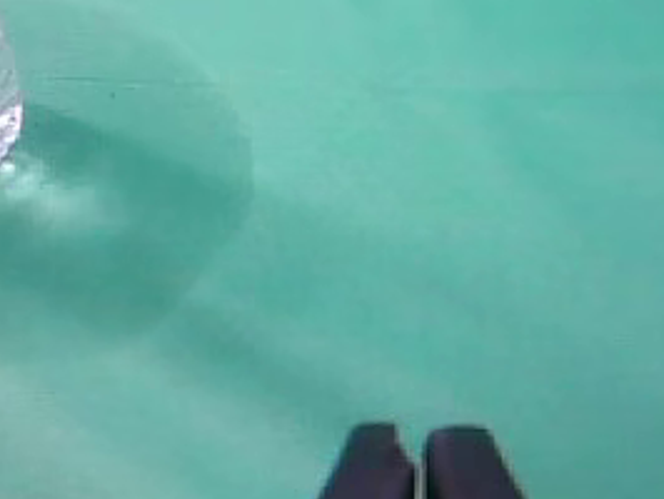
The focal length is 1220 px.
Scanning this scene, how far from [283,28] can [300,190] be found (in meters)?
0.08

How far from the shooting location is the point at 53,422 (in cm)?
28.8

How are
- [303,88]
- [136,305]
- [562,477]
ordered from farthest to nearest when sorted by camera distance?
1. [303,88]
2. [136,305]
3. [562,477]

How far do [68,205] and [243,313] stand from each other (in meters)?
0.07

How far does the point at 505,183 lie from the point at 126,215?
0.10 meters

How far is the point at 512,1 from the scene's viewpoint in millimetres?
405

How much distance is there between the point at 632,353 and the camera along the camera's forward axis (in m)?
0.29

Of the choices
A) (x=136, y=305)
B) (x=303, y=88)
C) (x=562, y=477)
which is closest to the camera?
(x=562, y=477)

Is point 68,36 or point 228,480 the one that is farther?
point 68,36

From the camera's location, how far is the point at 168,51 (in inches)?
15.57

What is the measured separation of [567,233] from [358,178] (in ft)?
0.20

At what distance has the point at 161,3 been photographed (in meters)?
0.42

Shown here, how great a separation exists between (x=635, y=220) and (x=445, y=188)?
53mm

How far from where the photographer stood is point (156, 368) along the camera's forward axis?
0.30 m

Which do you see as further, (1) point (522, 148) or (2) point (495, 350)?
(1) point (522, 148)

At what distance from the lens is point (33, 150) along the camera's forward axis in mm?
362

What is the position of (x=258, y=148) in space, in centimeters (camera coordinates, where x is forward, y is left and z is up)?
(35.5, 2.1, 2.9)

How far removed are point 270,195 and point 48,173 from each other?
6.5cm

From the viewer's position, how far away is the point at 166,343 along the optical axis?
30.4cm

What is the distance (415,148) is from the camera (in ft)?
1.15

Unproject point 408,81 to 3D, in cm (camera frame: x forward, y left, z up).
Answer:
(37.5, -2.3, 5.2)

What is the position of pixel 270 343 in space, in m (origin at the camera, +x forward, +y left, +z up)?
(0.301, 0.015, -0.022)

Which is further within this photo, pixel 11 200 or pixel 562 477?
pixel 11 200
